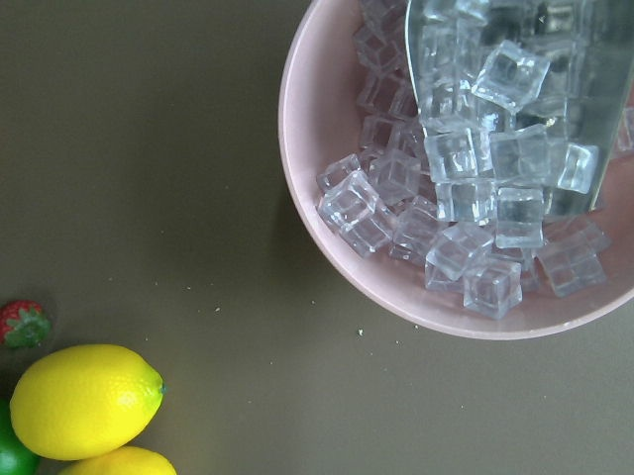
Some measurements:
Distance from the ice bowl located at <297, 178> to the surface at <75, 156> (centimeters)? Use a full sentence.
From the surface at <75, 156> to the ice bowl located at <297, 178> it is 18.9 cm.
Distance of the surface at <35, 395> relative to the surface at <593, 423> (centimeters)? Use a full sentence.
The segment joining the surface at <593, 423> and the surface at <35, 395> has a length of 35.3 cm.
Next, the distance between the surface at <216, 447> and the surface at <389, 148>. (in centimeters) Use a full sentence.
As the crow flies, the surface at <216, 447> to the surface at <389, 148> is 23.6 cm.
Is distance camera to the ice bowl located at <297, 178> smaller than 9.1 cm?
No
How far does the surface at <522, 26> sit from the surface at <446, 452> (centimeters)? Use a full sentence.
Between the surface at <446, 452> and the surface at <522, 26>, the distance is 26.6 cm.
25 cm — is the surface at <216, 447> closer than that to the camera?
No
